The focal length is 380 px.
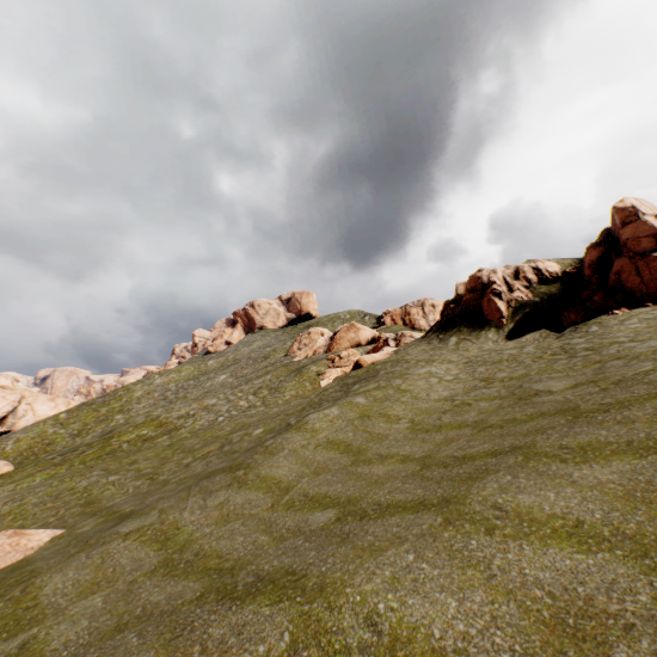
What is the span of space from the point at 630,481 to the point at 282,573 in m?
6.12

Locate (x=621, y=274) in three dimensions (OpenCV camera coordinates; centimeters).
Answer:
(1949, -354, 2460)

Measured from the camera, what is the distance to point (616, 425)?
8614 mm

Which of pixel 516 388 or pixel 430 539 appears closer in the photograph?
pixel 430 539

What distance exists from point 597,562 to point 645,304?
24951mm

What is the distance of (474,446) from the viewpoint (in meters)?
11.0

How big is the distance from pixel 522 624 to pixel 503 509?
7.98 feet

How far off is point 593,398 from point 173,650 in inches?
478

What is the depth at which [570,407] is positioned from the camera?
1122cm

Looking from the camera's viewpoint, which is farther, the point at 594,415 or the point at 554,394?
the point at 554,394

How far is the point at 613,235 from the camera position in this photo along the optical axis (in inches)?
1077

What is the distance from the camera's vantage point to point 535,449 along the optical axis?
28.3 ft

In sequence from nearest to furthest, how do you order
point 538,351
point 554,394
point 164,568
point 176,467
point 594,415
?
point 164,568, point 594,415, point 554,394, point 538,351, point 176,467

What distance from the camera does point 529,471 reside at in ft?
24.9

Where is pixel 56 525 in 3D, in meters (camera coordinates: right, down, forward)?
(-13.35, 9.75, 19.31)

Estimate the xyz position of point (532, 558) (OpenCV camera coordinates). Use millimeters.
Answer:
(2774, 3137, 5039)

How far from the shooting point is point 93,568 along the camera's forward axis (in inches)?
379

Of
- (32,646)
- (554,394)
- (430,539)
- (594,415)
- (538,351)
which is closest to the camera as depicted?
(430,539)

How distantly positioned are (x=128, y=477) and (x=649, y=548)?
27.6m

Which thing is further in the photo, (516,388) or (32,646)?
(516,388)

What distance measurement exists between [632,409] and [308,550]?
8.46m

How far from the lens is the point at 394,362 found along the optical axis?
28.5 m

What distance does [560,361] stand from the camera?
1818cm
